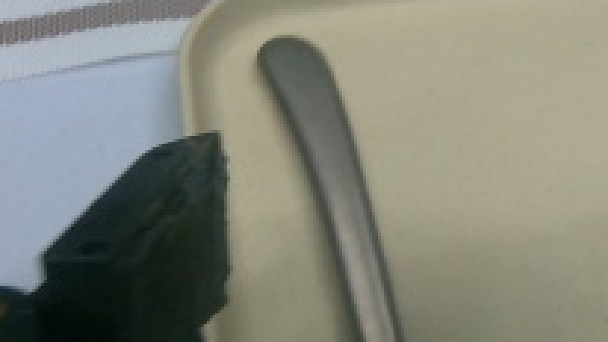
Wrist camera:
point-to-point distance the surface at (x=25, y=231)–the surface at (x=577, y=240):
5.1 inches
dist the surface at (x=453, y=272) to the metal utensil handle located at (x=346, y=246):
1.0 inches
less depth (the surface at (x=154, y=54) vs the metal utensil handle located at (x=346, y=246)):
The metal utensil handle located at (x=346, y=246)
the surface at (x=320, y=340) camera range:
5.3 inches
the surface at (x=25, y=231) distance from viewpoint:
6.3 inches
